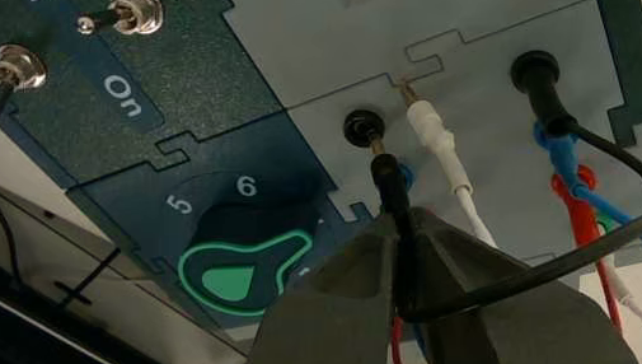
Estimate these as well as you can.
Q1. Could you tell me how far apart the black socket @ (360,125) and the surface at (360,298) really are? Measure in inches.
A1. 3.7 inches.

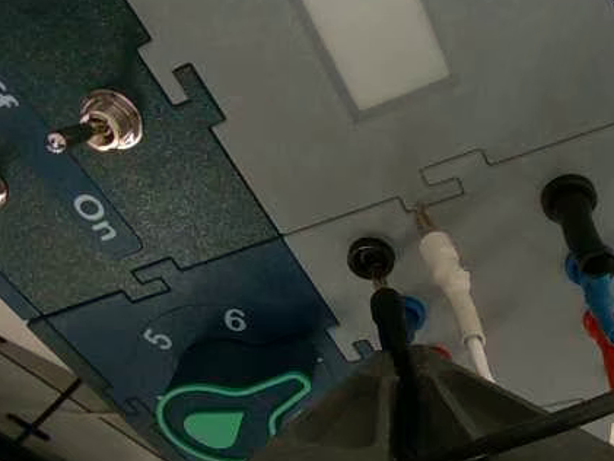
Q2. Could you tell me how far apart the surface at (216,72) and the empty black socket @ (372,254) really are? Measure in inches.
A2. 2.5 inches.

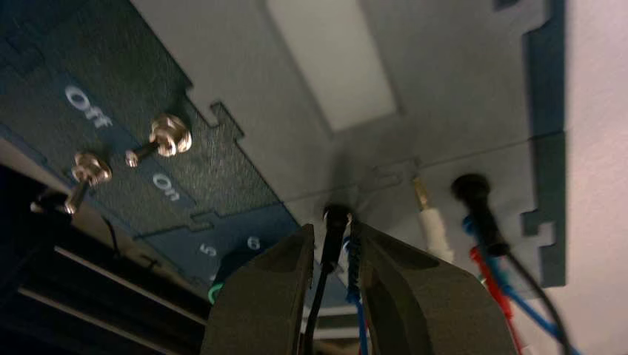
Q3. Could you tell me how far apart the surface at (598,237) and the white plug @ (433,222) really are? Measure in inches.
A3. 8.8 inches.

